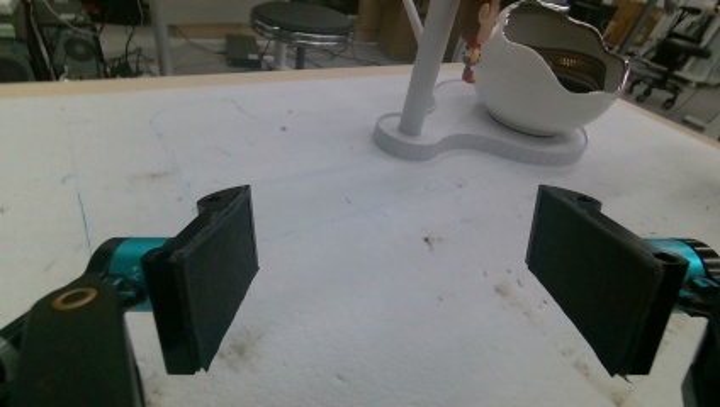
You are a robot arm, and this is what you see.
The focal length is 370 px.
Query: Which of the point at (270, 150) and the point at (634, 46) is the camera farther from?
Options: the point at (270, 150) | the point at (634, 46)
Result: the point at (634, 46)
Query: How distant is the point at (235, 160) from the point at (262, 183)?
Options: 0.02 m | 0.03 m | 0.01 m
Result: 0.03 m
Query: Guess how far the point at (450, 187) is from the lens.
Options: 0.18 m | 0.44 m | 0.28 m
Result: 0.28 m
Query: At what distance from the camera does the point at (342, 295) appear?
Options: 0.38 m | 0.19 m
Result: 0.19 m
Query: Please determine how far apart the point at (562, 358) and the point at (270, 150) are.
Options: 0.58 m | 0.23 m | 0.36 m
Result: 0.23 m
Query: Work out how far the point at (262, 183) is from the camera's viewpoint.
Options: 0.25 m | 0.15 m
Result: 0.25 m
Query: The point at (562, 358) or the point at (235, 160): which one is farther away from the camera?
Options: the point at (235, 160) | the point at (562, 358)
Result: the point at (235, 160)
